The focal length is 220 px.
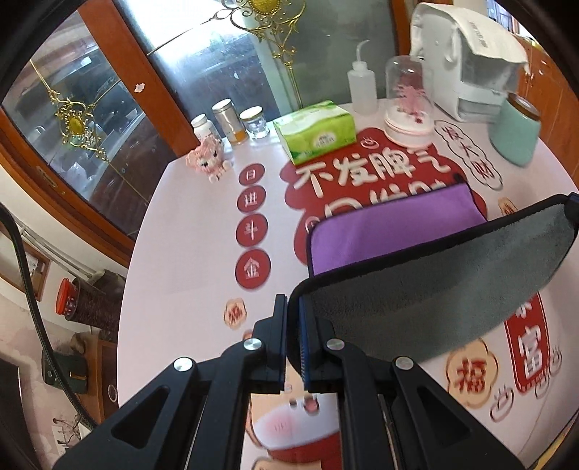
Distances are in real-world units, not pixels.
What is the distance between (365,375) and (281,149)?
1.487ft

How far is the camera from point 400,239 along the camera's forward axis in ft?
0.88

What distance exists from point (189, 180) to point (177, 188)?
37 mm

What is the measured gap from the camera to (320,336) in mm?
85

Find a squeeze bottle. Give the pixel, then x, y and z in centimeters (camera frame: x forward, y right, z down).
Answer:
(362, 87), at (37.7, 16.3, -34.5)

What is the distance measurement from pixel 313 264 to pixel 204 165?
303mm

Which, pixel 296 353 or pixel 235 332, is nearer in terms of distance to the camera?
pixel 296 353

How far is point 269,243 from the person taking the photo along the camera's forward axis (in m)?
0.33

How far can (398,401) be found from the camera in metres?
0.05

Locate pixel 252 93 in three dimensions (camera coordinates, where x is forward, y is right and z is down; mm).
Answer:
(481, -93, -399)

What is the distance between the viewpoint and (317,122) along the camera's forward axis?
0.34 m

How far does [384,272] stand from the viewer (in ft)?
0.41

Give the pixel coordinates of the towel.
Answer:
(427, 289)

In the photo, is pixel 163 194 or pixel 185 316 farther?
pixel 163 194

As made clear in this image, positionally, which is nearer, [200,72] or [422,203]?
[422,203]

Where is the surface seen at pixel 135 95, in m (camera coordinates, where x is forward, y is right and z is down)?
(0.374, -0.395, -0.386)

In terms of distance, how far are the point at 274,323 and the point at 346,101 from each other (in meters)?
0.65

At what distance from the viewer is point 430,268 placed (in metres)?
0.13

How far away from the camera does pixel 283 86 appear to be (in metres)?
0.48

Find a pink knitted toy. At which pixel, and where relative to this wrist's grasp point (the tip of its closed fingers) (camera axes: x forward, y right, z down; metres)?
[208,159], offset (0.278, -0.160, -0.208)
